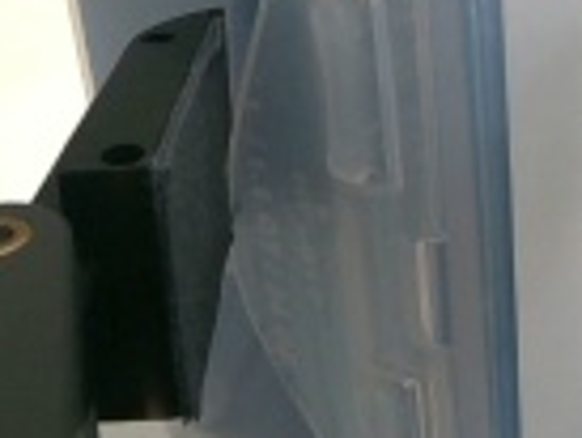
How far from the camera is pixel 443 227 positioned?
0.11m

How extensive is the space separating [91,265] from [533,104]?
6.8 cm

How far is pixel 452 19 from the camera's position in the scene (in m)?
0.10

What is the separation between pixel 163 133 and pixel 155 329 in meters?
0.02

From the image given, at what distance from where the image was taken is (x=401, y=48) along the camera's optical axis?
101 mm

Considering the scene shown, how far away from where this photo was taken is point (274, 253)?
0.454ft

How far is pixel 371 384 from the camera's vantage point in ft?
0.44

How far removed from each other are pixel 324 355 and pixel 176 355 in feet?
0.19

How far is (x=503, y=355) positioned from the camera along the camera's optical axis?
0.12 metres

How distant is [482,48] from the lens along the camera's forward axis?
9.8 centimetres

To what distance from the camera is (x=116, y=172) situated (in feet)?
0.27

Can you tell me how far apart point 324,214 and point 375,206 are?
10 millimetres

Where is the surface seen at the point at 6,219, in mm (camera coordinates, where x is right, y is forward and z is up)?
(-24, 80, 0)

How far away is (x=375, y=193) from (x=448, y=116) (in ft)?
0.05

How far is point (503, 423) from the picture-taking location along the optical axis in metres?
0.12

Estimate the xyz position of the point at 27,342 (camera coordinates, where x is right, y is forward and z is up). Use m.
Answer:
(-0.018, 0.067, -0.008)

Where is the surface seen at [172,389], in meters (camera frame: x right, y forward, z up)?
(-0.011, 0.089, -0.016)
